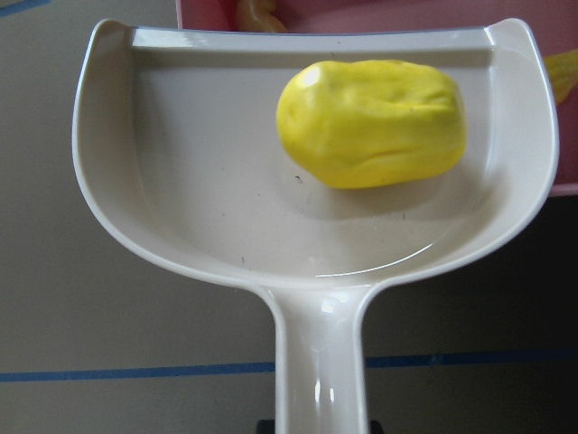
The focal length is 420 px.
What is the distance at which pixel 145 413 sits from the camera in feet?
1.392

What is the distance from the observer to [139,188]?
0.221m

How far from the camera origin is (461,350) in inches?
14.27

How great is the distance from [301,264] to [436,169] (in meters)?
0.079

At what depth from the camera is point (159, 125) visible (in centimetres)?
23.3

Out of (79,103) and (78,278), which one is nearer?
(79,103)

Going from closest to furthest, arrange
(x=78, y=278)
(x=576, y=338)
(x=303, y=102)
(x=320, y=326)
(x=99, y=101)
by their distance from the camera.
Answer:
(x=320, y=326) → (x=303, y=102) → (x=99, y=101) → (x=576, y=338) → (x=78, y=278)

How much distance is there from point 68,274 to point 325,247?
34.2 centimetres

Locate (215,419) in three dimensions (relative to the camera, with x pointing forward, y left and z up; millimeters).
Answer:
(409, 72, -194)

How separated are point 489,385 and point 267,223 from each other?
0.269 metres

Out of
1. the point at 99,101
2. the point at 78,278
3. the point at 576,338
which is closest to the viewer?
the point at 99,101

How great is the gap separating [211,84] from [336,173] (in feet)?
0.309

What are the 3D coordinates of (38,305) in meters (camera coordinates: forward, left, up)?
(0.448, 0.268, -0.092)

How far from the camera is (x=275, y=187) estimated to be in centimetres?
22.2

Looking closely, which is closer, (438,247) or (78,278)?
(438,247)

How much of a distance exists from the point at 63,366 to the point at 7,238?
0.497ft

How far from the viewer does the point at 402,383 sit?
37.3cm

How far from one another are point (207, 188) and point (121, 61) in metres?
0.089

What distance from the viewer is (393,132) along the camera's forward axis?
0.609 feet

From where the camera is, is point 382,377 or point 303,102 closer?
point 303,102

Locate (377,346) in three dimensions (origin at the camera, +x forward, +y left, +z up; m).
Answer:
(0.377, -0.079, -0.114)

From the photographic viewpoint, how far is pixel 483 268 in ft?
1.177

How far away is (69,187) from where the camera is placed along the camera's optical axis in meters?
0.440
